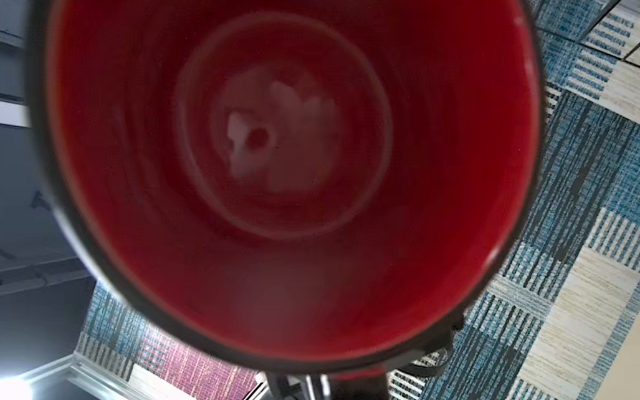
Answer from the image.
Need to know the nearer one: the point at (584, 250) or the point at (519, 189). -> The point at (519, 189)
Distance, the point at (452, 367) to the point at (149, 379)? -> 625 mm
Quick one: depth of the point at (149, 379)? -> 944 mm
